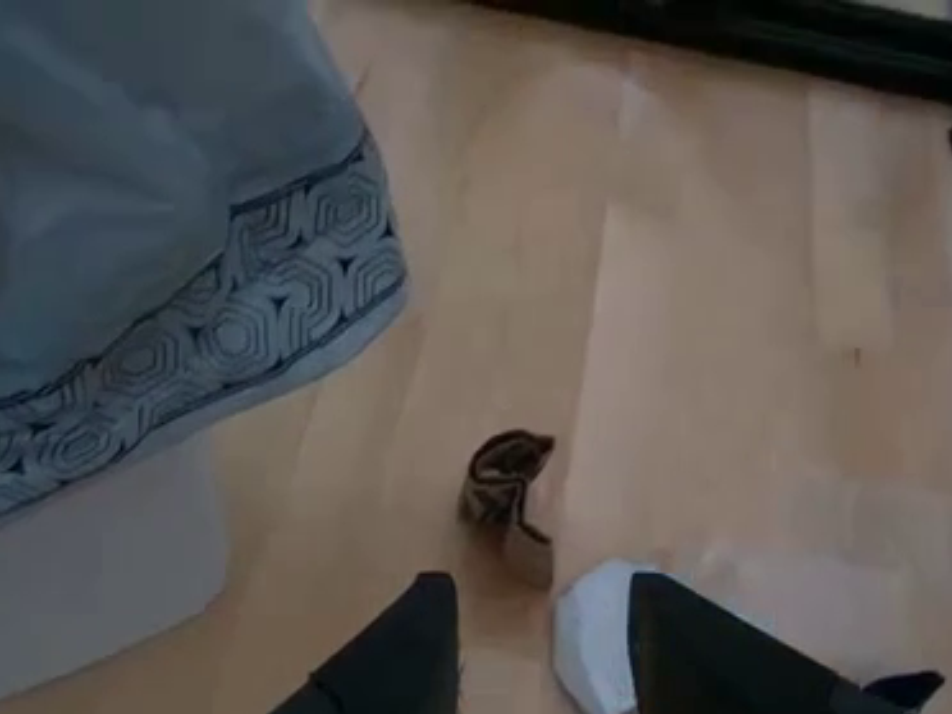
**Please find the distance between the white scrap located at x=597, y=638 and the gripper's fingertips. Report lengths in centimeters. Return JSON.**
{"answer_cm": 25}

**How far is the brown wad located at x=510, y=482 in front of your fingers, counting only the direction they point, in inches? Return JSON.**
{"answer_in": 9}

